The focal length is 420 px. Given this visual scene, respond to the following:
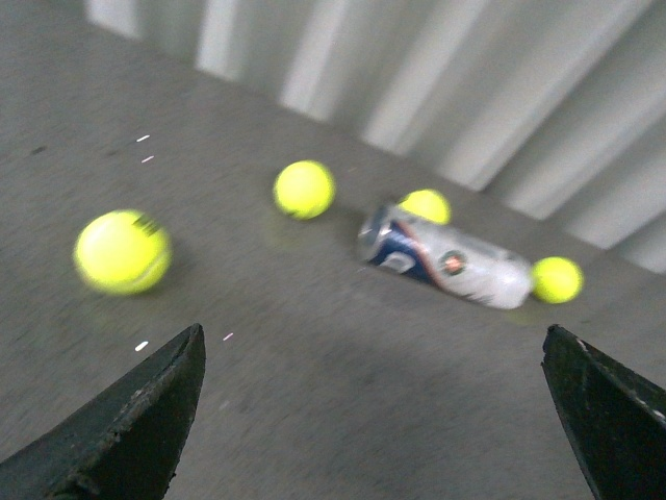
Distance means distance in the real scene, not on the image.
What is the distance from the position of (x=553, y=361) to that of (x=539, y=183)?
70.9 centimetres

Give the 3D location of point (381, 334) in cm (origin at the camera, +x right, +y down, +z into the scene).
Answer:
(5.1, 8.2, 43.6)

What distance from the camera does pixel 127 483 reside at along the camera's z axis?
7.0 cm

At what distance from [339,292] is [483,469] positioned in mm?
221

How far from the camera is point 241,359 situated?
1.163ft

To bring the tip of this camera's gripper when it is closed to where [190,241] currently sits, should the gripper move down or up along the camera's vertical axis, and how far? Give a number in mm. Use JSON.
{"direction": "up", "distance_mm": 36}

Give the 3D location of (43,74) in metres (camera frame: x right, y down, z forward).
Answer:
(-0.333, -0.209, 0.474)

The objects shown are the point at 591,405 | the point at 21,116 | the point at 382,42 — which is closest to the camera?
the point at 591,405

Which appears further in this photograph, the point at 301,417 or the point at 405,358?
the point at 405,358

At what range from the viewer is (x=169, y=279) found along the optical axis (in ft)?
1.23

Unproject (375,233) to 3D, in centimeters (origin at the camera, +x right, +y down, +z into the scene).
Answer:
(4.8, -2.5, 47.1)

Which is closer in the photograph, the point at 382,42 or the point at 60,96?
the point at 60,96

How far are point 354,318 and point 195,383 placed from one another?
347 millimetres

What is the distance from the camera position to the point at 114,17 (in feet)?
1.91

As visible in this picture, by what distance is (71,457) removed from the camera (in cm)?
6.0

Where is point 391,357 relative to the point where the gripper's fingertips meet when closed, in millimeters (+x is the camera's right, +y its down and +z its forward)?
(52, 82, 321)

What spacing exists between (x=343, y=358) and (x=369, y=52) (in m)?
0.44

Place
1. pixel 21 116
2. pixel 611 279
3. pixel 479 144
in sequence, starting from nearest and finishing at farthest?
pixel 21 116
pixel 479 144
pixel 611 279

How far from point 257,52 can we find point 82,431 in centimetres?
63.9

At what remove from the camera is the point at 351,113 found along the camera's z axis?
2.187ft

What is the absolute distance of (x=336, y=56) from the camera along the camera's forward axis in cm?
58.9

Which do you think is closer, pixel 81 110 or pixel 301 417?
pixel 301 417

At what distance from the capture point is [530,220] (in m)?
0.77

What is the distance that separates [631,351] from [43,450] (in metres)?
0.76

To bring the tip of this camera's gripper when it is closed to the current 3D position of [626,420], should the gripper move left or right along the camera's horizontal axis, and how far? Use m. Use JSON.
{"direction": "right", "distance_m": 0.045}

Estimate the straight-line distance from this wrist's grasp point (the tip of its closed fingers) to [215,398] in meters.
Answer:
0.26

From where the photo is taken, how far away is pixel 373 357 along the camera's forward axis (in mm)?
413
